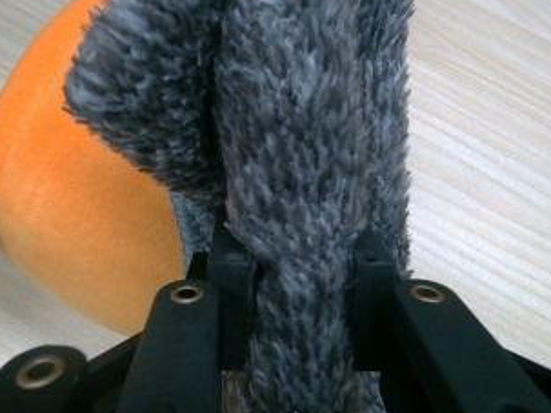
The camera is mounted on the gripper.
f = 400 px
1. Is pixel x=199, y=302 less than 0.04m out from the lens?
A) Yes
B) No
B) No
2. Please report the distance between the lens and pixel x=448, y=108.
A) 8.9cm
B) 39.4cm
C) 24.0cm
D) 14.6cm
C) 24.0cm
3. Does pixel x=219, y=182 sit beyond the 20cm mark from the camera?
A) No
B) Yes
A) No
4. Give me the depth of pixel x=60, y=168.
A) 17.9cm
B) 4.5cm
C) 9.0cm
C) 9.0cm
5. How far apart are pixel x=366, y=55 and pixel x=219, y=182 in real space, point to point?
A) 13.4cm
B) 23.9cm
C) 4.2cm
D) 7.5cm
C) 4.2cm
